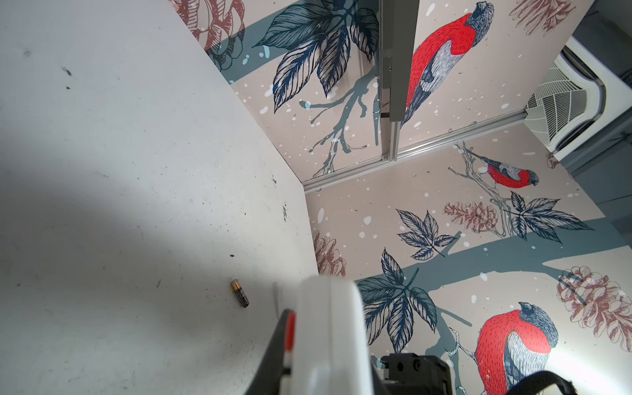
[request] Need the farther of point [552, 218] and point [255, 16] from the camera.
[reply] Point [552, 218]
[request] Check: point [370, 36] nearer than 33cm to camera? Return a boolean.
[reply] False
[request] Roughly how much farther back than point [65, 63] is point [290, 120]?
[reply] About 52.1cm
